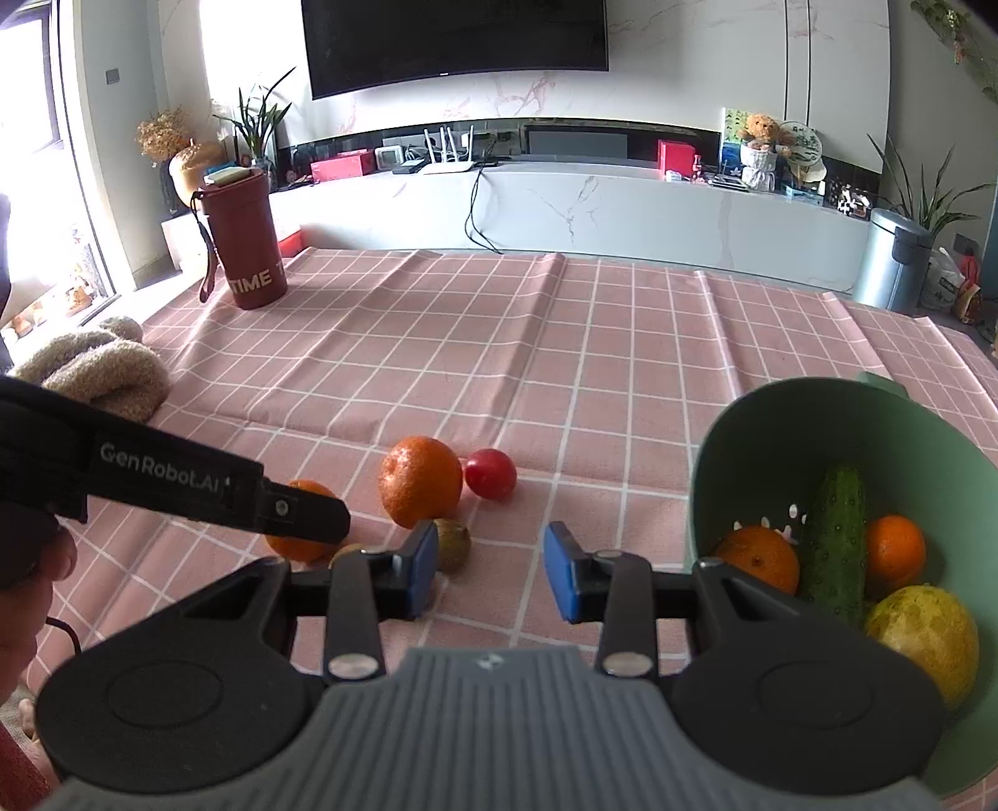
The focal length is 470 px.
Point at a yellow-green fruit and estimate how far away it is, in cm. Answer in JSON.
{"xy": [452, 533], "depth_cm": 20.6}
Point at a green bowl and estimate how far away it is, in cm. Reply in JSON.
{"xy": [767, 451], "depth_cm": 19.3}
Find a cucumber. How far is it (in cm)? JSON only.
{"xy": [833, 544], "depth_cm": 15.8}
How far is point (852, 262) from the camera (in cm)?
127.1
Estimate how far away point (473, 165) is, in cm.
155.6
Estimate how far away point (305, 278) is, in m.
0.526
